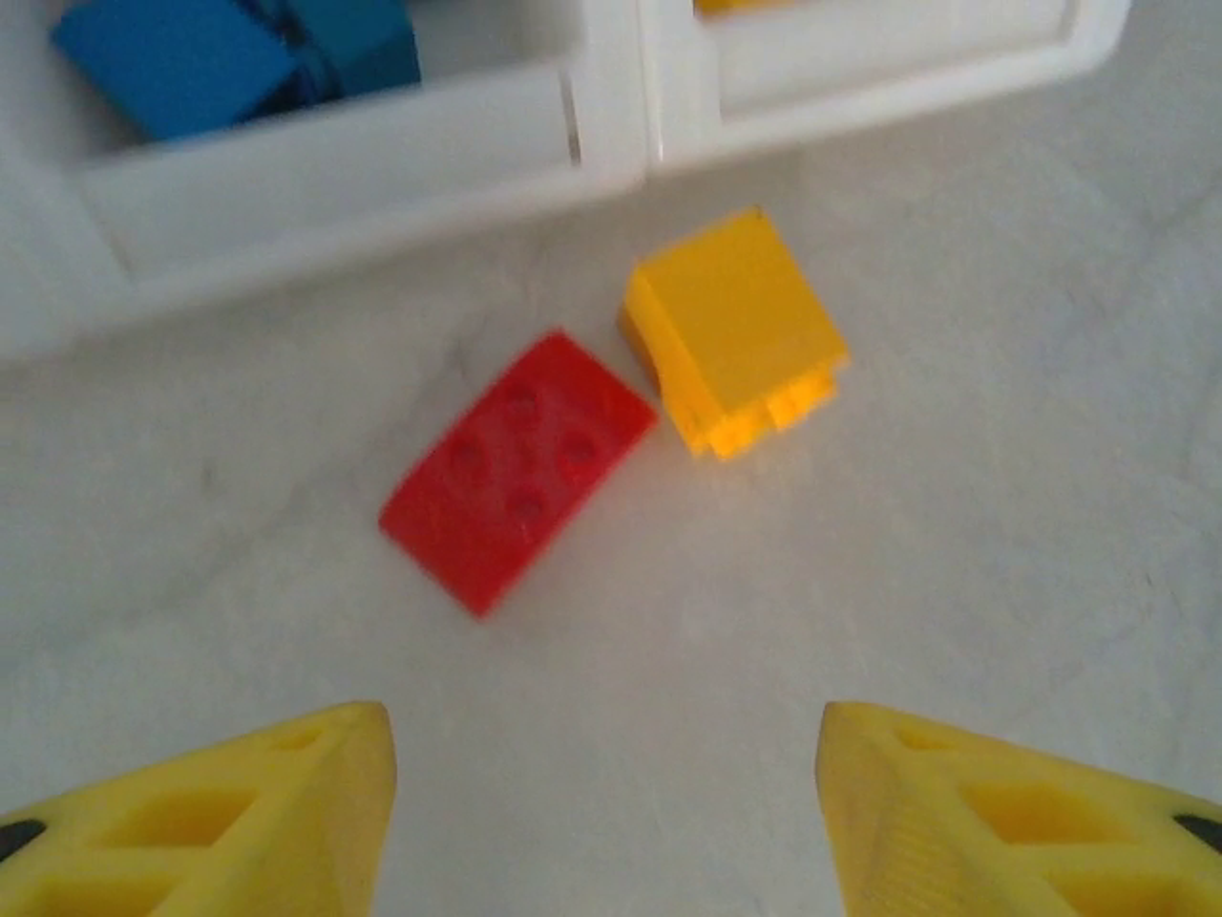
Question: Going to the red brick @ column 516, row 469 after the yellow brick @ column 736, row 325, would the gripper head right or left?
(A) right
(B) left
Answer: (B)

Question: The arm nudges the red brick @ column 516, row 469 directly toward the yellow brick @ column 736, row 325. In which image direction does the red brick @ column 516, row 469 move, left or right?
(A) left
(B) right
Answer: (B)

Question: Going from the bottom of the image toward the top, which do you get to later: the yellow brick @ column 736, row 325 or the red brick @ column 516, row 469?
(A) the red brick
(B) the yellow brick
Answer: (B)

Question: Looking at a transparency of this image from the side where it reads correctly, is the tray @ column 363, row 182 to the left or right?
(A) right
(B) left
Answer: (B)

